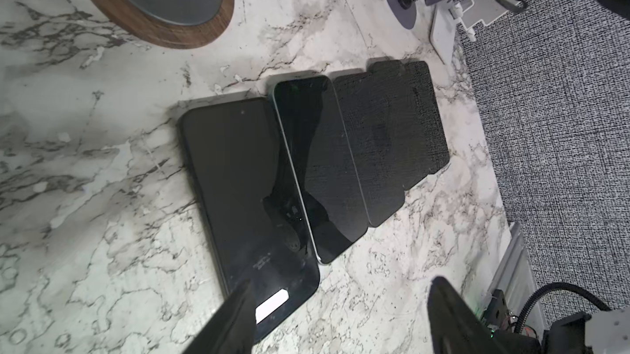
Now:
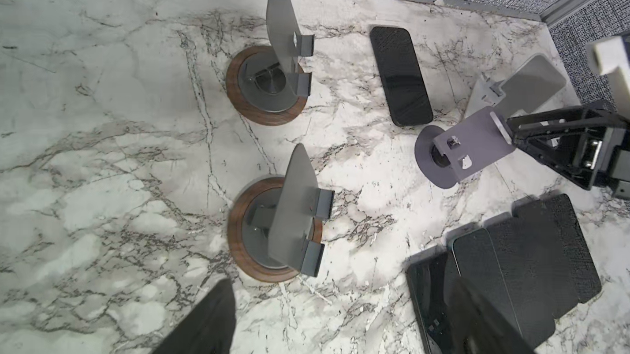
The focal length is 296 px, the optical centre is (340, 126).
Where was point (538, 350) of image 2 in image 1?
[384, 226]
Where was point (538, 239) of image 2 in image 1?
[393, 103]
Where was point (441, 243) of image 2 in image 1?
[257, 88]
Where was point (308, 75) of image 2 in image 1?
out of view
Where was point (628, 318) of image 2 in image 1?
[467, 188]
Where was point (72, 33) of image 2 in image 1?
out of view
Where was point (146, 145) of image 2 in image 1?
out of view
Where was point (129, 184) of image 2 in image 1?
out of view
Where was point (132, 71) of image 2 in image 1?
out of view
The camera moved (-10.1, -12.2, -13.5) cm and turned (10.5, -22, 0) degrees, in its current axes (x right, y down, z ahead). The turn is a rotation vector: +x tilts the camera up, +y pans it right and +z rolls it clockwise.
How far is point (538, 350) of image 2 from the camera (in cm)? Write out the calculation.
Match in image 1: (384, 226)
Lens distortion: small, but non-square pixels can throw off triangulation
Depth by eye ≈ 38.7 cm
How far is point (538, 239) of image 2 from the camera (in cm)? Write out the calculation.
Match in image 1: (393, 103)
Lens distortion: small, but non-square pixels can throw off triangulation
Depth by eye ≈ 44.2 cm
